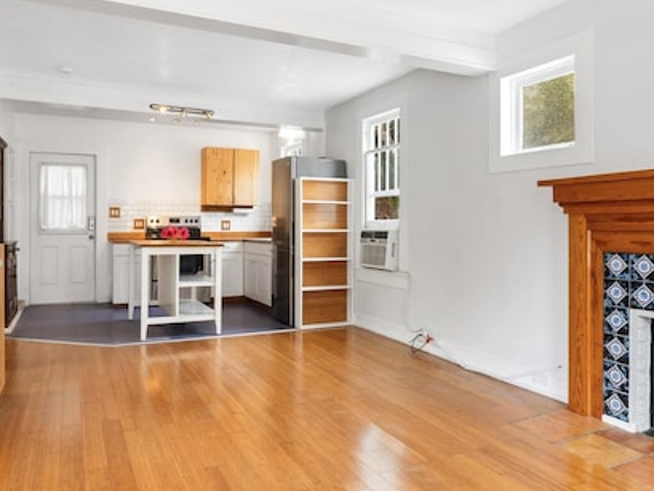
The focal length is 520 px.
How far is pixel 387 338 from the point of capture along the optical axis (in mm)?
5363

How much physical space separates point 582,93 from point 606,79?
0.17m

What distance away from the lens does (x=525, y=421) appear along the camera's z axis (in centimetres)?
313

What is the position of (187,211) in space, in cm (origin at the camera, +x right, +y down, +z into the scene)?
(-202, -50, 762)

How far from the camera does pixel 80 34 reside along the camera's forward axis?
4.01m

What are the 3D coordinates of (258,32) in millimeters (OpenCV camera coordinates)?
(-427, -1324, 3204)

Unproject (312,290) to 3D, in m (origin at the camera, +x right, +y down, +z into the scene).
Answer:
(-0.16, 0.49, 5.84)

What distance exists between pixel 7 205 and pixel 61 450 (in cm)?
426

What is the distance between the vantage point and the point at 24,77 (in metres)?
5.08

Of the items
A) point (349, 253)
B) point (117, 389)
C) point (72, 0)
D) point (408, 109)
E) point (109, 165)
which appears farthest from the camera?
point (109, 165)

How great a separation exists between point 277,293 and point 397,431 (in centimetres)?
358

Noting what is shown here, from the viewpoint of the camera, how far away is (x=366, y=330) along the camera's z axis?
5766mm

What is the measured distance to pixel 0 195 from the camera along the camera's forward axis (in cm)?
561

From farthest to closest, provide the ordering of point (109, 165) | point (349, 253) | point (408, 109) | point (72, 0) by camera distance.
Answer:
point (109, 165), point (349, 253), point (408, 109), point (72, 0)

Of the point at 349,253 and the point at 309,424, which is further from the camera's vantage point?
the point at 349,253

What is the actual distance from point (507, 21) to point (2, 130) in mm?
5099

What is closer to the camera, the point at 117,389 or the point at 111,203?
the point at 117,389

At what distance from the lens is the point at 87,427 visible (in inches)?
117

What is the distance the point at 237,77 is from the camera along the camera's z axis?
518cm

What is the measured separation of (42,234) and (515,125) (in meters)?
6.07

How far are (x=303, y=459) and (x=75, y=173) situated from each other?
19.3ft

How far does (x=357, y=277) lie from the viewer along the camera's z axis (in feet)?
19.8

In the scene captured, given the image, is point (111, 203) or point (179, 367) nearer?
point (179, 367)
